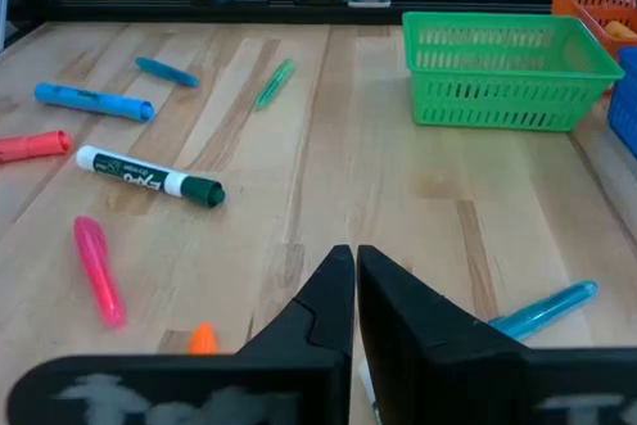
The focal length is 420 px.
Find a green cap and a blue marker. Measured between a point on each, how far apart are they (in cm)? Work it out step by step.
Green cap: at (202, 190), depth ≈ 27.5 cm
Blue marker: at (76, 98), depth ≈ 36.7 cm
Gap across the image ≈ 16.1 cm
Depth gap = 36.7 − 27.5 = 9.2 cm
Straight-line distance = √(gap across the image² + depth gap²) = √(16.1² + 9.2²) = 18.5 cm
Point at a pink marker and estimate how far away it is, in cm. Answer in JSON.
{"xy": [90, 242], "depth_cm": 25.1}
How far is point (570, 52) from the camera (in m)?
0.359
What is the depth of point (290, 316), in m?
0.068
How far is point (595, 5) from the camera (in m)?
0.449
